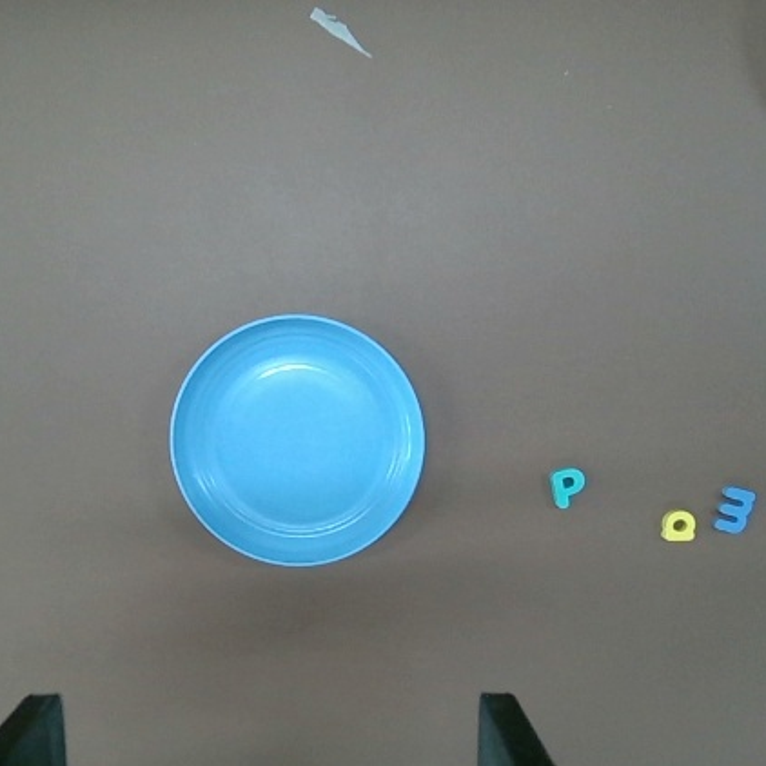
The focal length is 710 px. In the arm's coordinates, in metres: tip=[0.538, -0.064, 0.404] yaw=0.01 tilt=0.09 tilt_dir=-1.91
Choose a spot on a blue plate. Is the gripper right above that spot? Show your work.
Blue plate: at (298, 427)
Going straight down, the gripper lands at: (321, 433)
Error right in the picture ~ -0.018 m
Error up in the picture ~ 0.005 m
Picture right, in the arm's axes = (cos(yaw), sin(yaw)) = (cos(0.01), sin(0.01)) = (1.000, 0.010)
Picture up, in the arm's axes = (-sin(yaw), cos(yaw)) = (-0.010, 1.000)
Move = error right * picture right + error up * picture up = -0.018 * (1.000, 0.010) + 0.005 * (-0.010, 1.000) = (-0.018, 0.005) m
Target = tip + move = (0.538, -0.064) + (-0.018, 0.005) = (0.520, -0.059) m
Distance to move = sqrt((-0.018)**2 + 0.005**2) = 0.019 m
Lined up (within 0.02 m)? 0.019 < 0.02, so yes
